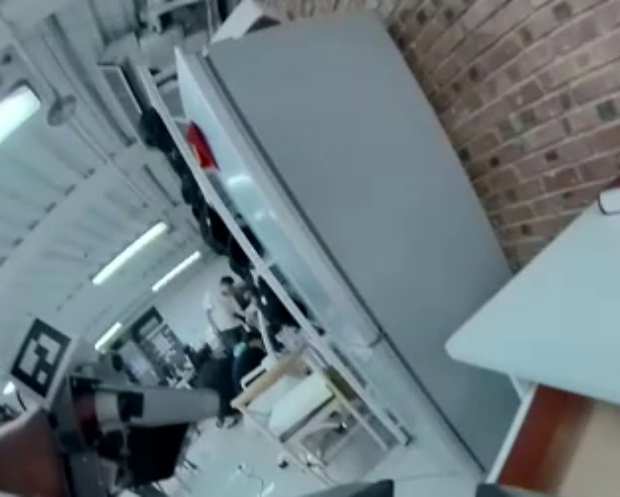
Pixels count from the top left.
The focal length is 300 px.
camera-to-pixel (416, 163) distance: 31.8 inches.
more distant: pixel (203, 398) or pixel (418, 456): Pixel (418, 456).
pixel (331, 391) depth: 49.0 inches.
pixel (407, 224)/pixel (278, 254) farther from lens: Pixel (278, 254).
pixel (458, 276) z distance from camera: 30.7 inches.
